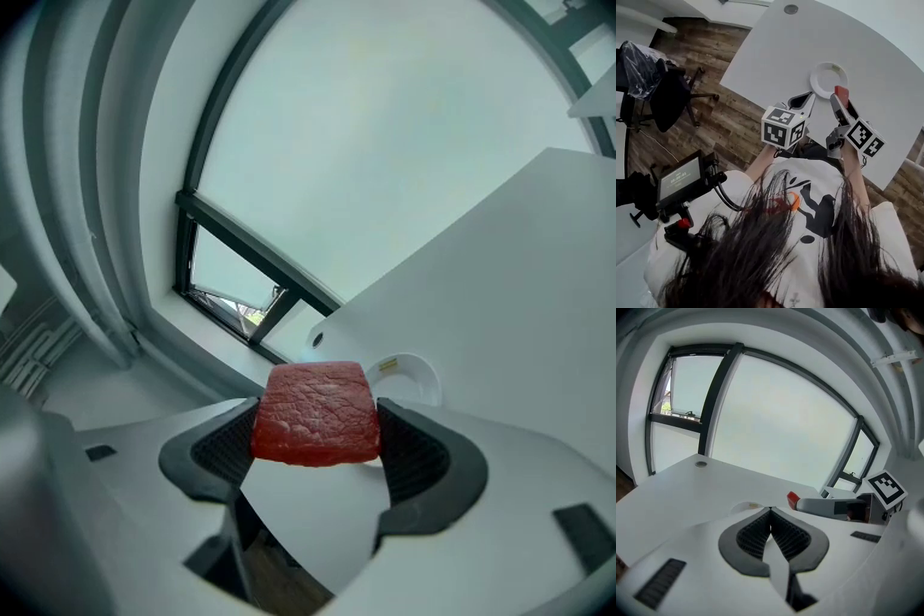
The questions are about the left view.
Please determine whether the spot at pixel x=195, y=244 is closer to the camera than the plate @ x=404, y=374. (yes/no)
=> no
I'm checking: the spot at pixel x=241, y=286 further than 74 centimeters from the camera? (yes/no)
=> yes
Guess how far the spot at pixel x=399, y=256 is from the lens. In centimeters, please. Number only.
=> 74.5
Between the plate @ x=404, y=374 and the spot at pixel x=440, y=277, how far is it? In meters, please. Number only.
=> 0.182
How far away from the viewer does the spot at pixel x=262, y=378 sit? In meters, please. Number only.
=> 1.503
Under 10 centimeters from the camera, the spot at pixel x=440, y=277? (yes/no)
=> no
